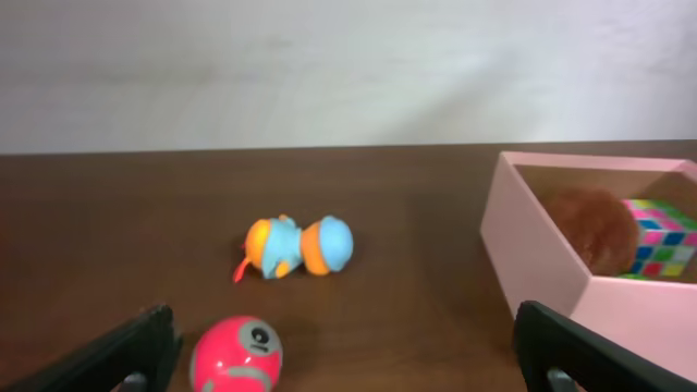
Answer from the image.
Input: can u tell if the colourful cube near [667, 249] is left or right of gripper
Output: right
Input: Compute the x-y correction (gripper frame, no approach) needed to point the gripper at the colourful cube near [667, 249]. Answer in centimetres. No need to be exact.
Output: right 31, down 12
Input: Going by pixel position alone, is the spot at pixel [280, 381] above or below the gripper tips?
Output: below
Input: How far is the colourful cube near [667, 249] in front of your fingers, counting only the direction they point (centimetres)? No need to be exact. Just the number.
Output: 21
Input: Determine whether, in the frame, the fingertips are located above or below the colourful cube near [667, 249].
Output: below
